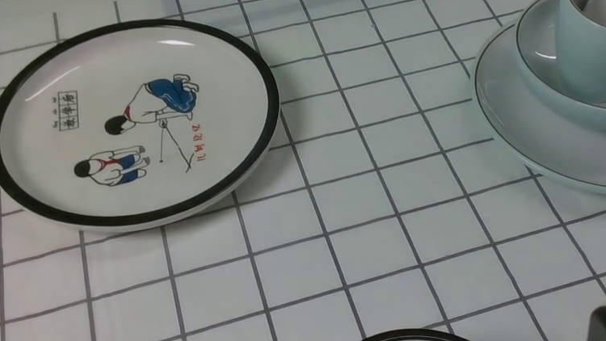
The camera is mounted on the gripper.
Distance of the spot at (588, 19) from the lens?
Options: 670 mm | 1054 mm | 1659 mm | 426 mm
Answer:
426 mm
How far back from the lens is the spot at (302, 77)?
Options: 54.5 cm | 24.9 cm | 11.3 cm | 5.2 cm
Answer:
54.5 cm
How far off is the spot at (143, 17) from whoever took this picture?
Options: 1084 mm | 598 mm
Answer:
598 mm
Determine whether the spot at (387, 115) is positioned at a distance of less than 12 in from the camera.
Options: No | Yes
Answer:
No
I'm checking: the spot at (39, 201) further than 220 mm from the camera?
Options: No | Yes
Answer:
Yes
